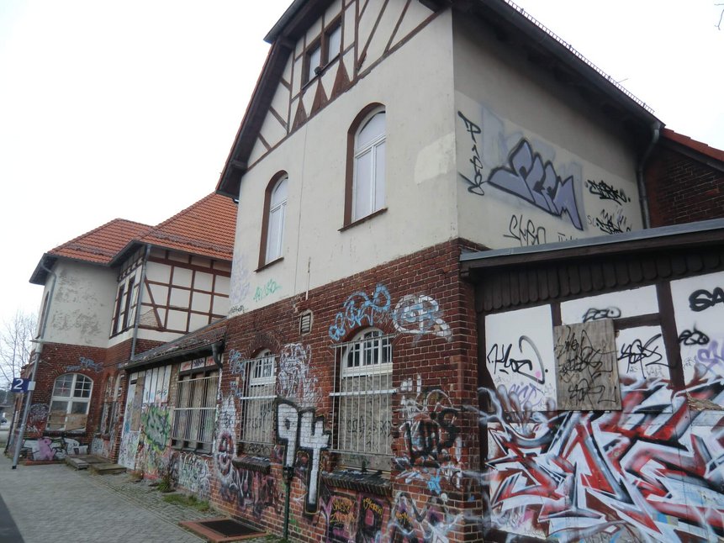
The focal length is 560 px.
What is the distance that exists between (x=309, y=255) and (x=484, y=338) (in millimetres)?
3877

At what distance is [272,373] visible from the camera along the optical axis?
9.77 m

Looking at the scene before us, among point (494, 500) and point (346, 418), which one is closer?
point (494, 500)

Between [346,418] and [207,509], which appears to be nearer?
[346,418]

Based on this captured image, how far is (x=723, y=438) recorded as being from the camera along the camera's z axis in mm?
4297

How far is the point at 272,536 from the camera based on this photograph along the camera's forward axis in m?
8.55

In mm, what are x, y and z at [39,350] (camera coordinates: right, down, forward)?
(-11925, 2935, 20734)

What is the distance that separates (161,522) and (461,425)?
6.60 m

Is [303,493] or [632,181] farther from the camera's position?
[632,181]

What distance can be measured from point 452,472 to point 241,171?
8.68 metres

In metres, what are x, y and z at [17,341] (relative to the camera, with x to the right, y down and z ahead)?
(-33.35, 6.79, 54.31)

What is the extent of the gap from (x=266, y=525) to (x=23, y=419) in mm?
14279

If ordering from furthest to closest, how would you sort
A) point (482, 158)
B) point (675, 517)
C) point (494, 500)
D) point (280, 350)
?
point (280, 350) > point (482, 158) > point (494, 500) > point (675, 517)

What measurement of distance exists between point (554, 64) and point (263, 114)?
6117 mm

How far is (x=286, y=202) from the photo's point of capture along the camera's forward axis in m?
10.6

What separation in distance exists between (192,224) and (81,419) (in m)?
8.70

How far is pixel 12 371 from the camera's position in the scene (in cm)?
5444

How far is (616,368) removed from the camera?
5.04 meters

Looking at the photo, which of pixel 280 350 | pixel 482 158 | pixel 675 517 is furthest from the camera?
pixel 280 350

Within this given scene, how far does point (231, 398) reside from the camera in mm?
10766

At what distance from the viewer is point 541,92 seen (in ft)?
27.2

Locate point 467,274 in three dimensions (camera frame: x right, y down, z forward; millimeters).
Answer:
(1169, 33, 6246)

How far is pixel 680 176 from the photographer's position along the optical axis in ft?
30.6
